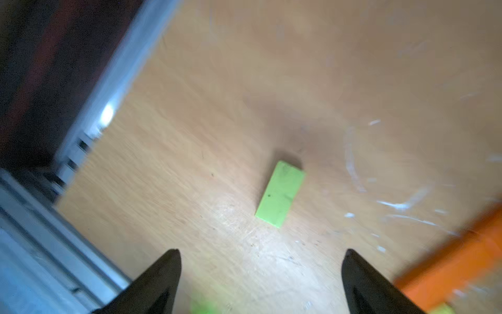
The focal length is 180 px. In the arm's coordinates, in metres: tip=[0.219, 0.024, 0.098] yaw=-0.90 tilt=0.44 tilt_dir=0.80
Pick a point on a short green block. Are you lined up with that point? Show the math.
Short green block: at (280, 195)
Spot straight below the gripper: (261, 209)
Gap right in the picture ≈ 0.020 m
Gap up in the picture ≈ 0.014 m
Picture right, in the arm's axes = (cos(yaw), sin(yaw)) = (cos(-0.90), sin(-0.90)) = (0.622, -0.783)
Picture up, in the arm's axes = (-sin(yaw), cos(yaw)) = (0.783, 0.622)
Move = gap right × picture right + gap up × picture up = 0.020 × (0.622, -0.783) + 0.014 × (0.783, 0.622) = (0.023, -0.007) m
Target = tip + move = (0.219, 0.024) + (0.023, -0.007) = (0.242, 0.017) m
Distance to move = √(0.023² + (-0.007)²) = 0.024 m
Lined up (within 0.02 m)? 0.024 ≥ 0.02, so no
